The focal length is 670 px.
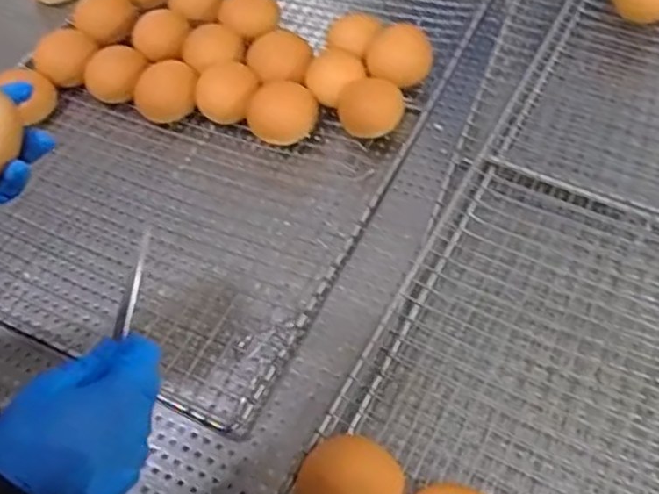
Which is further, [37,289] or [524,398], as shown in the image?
[37,289]

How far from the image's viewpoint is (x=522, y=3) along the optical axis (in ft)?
2.879

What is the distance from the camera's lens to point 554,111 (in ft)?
2.502

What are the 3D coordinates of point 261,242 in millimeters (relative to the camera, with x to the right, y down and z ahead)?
(-72, -5, 708)

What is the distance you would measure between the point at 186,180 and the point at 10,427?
430mm

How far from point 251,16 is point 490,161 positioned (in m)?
0.375

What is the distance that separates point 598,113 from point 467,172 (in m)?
0.181

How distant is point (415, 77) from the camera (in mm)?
779

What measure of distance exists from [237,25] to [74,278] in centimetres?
37.9

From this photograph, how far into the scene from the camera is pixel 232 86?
79.2 cm

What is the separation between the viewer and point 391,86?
2.448ft

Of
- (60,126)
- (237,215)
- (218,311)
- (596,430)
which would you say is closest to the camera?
(596,430)

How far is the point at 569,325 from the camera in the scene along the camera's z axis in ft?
2.019

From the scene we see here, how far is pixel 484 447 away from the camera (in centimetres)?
55.5

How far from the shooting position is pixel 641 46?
0.806 metres

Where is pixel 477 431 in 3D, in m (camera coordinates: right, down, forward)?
(0.124, 0.154, 0.564)

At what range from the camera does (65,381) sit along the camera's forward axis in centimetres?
38.8

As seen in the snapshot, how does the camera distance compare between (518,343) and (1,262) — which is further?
(1,262)

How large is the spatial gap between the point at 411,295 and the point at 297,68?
323 millimetres

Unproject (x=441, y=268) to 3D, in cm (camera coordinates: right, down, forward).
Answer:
(10.9, 2.1, 65.2)

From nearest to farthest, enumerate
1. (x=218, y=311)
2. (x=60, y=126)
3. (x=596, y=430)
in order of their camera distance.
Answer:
(x=596, y=430) < (x=218, y=311) < (x=60, y=126)

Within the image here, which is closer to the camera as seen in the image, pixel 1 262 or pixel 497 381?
pixel 497 381

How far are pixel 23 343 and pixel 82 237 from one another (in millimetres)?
132
